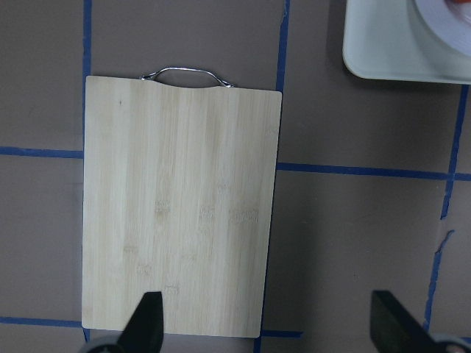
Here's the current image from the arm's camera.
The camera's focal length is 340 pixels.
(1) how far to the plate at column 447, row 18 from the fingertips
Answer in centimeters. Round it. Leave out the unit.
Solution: 44
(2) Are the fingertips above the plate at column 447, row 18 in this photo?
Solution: no
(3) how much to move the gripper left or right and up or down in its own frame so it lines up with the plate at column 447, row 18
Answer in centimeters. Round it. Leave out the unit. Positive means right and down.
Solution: 25, -23
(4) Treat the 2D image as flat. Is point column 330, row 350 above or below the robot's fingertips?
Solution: below
